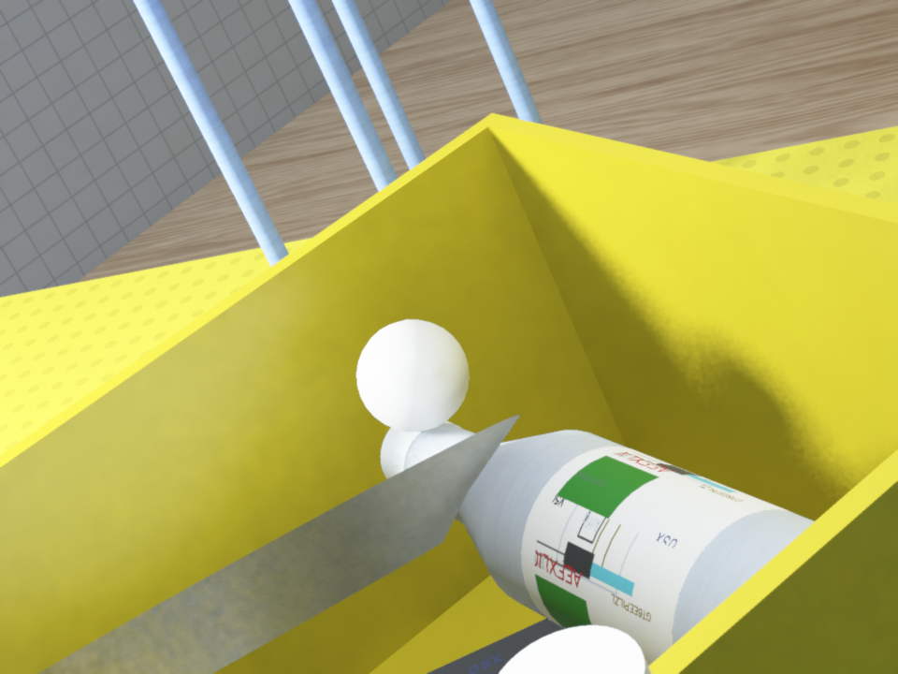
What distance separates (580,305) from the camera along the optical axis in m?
0.732

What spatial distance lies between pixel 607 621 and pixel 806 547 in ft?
0.370

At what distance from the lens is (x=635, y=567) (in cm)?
51.8

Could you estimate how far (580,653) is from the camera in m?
0.333

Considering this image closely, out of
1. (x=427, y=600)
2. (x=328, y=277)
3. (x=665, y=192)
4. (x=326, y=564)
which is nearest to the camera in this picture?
(x=326, y=564)

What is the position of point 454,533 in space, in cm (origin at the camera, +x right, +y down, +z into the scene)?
(0.2, 7.9, 73.9)

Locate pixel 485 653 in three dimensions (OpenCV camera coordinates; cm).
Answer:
(1.2, 10.4, 60.5)

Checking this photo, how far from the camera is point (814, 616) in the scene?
431mm

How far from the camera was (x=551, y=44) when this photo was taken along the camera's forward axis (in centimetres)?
337.1

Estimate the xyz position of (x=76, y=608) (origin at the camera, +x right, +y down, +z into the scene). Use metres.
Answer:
(-0.133, 0.097, 0.654)

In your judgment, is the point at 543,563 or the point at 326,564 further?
the point at 543,563

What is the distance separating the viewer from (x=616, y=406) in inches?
29.99

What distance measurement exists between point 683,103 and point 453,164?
7.545 ft

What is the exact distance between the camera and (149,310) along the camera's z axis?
1117mm

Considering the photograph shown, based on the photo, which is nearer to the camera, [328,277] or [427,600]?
[328,277]

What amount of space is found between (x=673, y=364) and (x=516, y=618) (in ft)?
0.392

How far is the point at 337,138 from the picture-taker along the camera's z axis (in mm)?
3401

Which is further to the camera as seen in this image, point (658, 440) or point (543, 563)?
point (658, 440)

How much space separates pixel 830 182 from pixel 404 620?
13.38 inches

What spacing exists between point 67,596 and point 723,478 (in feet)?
0.839

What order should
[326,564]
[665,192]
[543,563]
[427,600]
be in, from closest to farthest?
[326,564]
[543,563]
[665,192]
[427,600]

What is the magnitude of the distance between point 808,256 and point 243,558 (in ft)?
0.710

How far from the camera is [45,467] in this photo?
635mm
